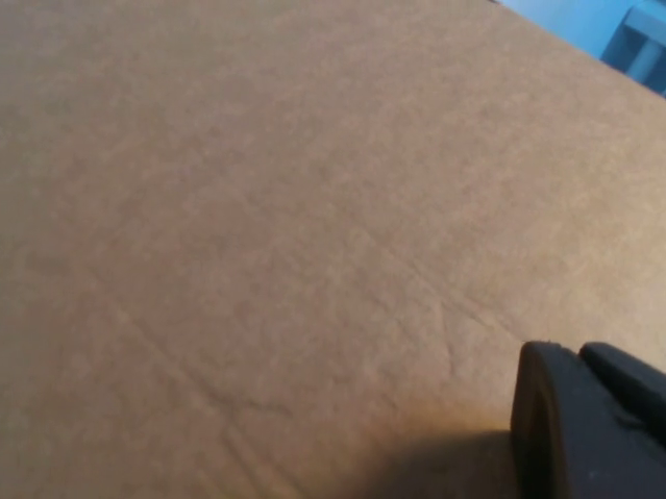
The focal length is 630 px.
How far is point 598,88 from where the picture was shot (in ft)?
0.84

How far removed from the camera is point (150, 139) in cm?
18.8

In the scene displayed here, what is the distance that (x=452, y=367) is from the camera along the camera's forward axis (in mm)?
154

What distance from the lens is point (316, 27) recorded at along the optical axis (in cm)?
24.7

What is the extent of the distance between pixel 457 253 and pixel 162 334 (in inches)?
3.40

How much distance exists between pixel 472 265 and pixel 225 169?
78 millimetres

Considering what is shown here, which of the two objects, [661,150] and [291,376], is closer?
[291,376]

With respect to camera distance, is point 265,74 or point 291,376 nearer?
point 291,376

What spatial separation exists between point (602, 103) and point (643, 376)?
17.7 centimetres

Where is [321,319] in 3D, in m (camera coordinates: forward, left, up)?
(0.158, 0.003, -0.018)

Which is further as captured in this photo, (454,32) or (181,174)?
(454,32)

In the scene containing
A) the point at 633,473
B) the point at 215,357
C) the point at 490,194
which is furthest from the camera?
the point at 490,194

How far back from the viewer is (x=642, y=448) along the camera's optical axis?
7.9 centimetres

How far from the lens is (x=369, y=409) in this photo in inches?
5.58

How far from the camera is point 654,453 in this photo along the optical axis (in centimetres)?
7.9

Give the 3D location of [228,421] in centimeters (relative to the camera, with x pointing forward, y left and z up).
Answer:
(13.4, 2.2, -3.7)

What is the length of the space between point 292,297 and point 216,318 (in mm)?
21

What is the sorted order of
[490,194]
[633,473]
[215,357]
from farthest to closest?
[490,194], [215,357], [633,473]

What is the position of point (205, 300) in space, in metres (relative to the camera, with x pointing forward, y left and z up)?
(0.154, 0.031, -0.013)

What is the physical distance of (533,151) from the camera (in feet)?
0.73

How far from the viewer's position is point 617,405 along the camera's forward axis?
91 millimetres

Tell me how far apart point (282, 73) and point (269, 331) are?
0.362 feet

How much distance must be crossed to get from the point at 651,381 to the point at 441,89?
161 millimetres
